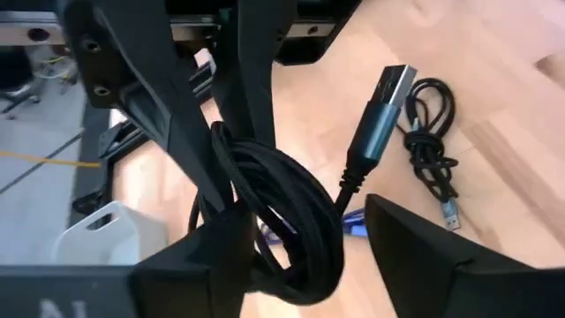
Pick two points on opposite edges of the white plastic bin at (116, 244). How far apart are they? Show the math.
Actual size ~ 14.5 cm
Edges: (63, 233), (167, 233)
Apparent size = 167 - 63 = 104 px
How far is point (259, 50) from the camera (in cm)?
11.8
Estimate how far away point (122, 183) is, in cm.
54.4
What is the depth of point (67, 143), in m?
2.664
